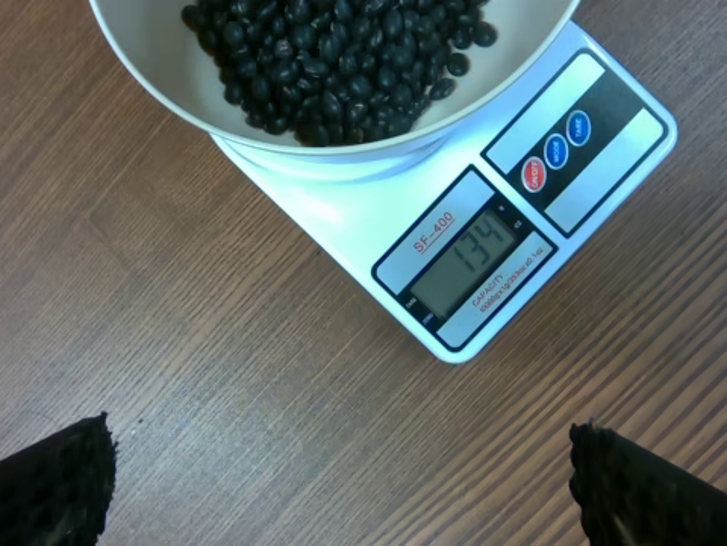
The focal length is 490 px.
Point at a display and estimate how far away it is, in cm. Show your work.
Pixel: (482, 244)
Opposite edges: (425, 304), (504, 224)
Size in pixels = √((504 - 425)² + (304 - 224)²) = 112 px
Real size ≈ 5.1 cm
Depth = focal length × real size / size in pixels = 490 × 5.1 / 112 = 22.3 cm
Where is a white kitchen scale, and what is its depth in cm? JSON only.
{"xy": [455, 232], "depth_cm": 22.3}
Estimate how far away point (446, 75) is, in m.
0.21
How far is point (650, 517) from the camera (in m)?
0.07
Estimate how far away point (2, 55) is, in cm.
27.4
